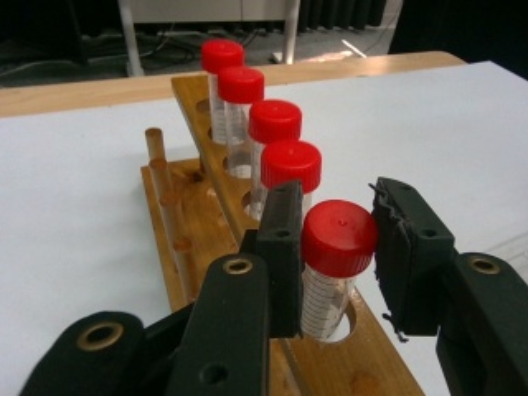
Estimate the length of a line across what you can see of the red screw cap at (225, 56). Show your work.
Real size ≈ 2.0 cm
Endpoints: (202, 56), (243, 56)
Size in pixels = 243 − 202 = 41 px
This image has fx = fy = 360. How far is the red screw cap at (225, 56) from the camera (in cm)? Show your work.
Depth = focal length × real size ÷ size in pixels = 360 × 2.0 ÷ 41 = 17.6 cm
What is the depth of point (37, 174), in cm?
27.7
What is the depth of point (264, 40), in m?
2.139
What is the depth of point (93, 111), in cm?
34.7
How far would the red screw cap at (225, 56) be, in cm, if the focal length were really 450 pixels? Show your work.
Depth = focal length × real size ÷ size in pixels = 450 × 2.0 ÷ 41 = 22.0 cm
